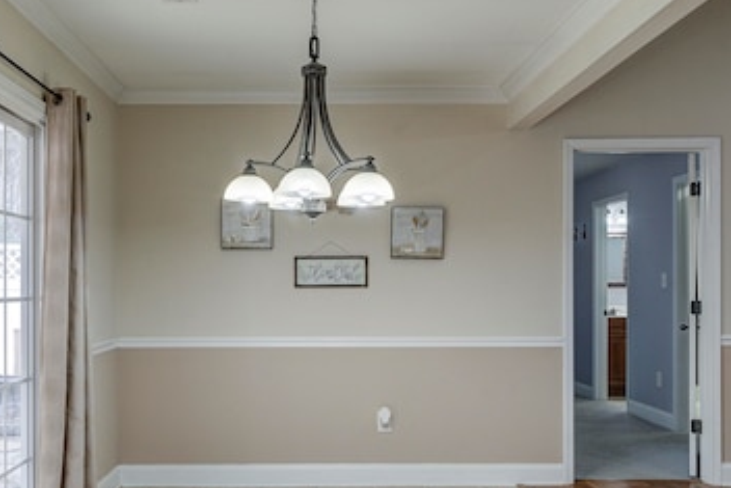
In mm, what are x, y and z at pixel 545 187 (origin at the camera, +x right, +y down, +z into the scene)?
(1115, -341, 4666)

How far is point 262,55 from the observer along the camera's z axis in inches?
152

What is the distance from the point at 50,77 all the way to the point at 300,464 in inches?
106

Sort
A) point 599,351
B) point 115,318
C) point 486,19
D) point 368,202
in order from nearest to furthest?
point 368,202, point 486,19, point 115,318, point 599,351

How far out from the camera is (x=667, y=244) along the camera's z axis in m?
6.60

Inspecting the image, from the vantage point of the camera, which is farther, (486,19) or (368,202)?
(486,19)

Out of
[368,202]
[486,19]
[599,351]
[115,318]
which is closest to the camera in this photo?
[368,202]

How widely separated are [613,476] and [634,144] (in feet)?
7.05

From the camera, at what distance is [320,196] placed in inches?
109

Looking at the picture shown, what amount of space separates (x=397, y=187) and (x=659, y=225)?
3.27 meters

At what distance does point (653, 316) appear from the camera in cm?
688

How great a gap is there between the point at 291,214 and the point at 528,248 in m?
1.51

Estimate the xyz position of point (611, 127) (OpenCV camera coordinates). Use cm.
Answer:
(150, -70, 465)

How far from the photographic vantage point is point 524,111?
4332mm

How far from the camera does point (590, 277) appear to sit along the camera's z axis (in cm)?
826

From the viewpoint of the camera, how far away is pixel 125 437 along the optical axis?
170 inches

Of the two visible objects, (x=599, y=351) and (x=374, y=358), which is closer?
(x=374, y=358)

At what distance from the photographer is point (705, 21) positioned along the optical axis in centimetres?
466

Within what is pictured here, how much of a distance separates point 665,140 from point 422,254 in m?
1.63

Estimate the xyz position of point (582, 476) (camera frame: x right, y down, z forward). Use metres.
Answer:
(1.42, 1.55, 4.78)

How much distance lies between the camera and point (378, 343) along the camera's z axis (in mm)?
4512

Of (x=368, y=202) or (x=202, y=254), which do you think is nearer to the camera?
(x=368, y=202)

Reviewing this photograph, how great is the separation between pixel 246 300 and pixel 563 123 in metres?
2.28
